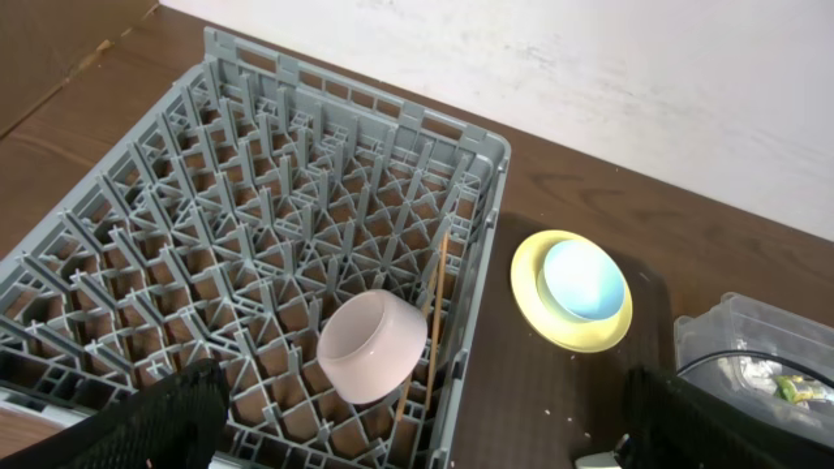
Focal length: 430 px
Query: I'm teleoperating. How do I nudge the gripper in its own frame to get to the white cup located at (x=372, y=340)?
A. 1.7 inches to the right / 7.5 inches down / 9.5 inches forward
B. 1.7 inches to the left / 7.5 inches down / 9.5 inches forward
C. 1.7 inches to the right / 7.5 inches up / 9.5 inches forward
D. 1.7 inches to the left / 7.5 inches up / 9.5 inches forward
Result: B
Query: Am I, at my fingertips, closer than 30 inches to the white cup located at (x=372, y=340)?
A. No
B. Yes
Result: B
